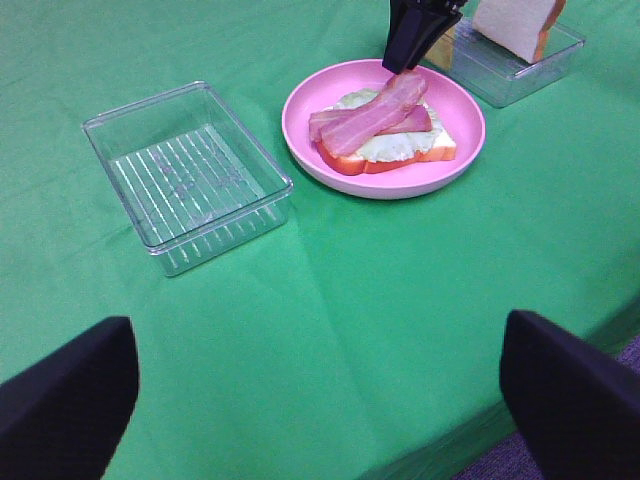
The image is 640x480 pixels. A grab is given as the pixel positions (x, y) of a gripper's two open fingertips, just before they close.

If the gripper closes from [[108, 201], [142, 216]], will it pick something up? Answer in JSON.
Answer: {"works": false, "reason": "finger_hits_object"}

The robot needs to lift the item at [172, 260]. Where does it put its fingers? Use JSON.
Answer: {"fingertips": [[227, 167], [253, 121]]}

